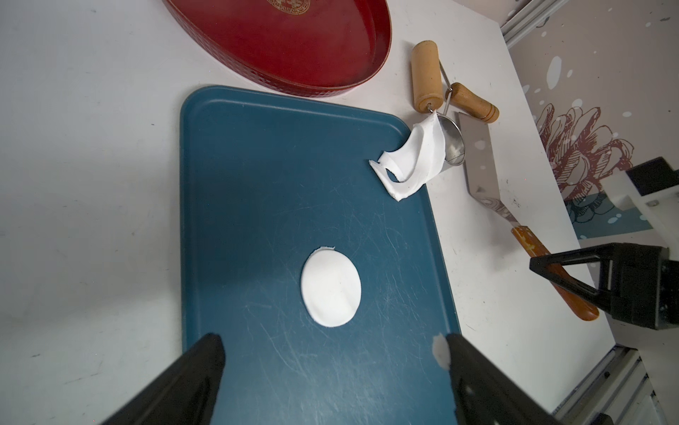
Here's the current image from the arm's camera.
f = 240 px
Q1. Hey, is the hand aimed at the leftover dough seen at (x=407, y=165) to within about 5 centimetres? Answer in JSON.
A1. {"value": false}

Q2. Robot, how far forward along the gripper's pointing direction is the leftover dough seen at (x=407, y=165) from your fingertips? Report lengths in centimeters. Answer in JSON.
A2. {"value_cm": 23.3}

